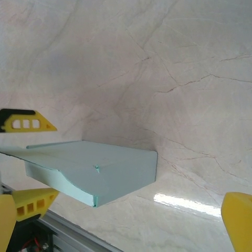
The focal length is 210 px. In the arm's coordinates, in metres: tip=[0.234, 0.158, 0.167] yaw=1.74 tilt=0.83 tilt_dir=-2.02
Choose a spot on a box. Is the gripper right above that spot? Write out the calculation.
Box: at (102, 170)
Where the gripper would land: (220, 158)
Offset right in the picture ≈ -0.076 m
Offset up in the picture ≈ -0.006 m
Picture right, in the arm's axes = (cos(yaw), sin(yaw)) = (cos(1.74), sin(1.74)) = (-0.168, 0.986)
Picture up, in the arm's axes = (-sin(yaw), cos(yaw)) = (-0.986, -0.168)
Move = offset right · picture right + offset up · picture up = -0.076 · (-0.168, 0.986) + (-0.006) · (-0.986, -0.168) = (0.019, -0.074) m
Target = tip + move = (0.234, 0.158) + (0.019, -0.074) = (0.253, 0.084) m
Length of the move = √(0.019² + (-0.074)²) = 0.076 m
Lined up (within 0.02 m)? 0.076 ≥ 0.02, so no
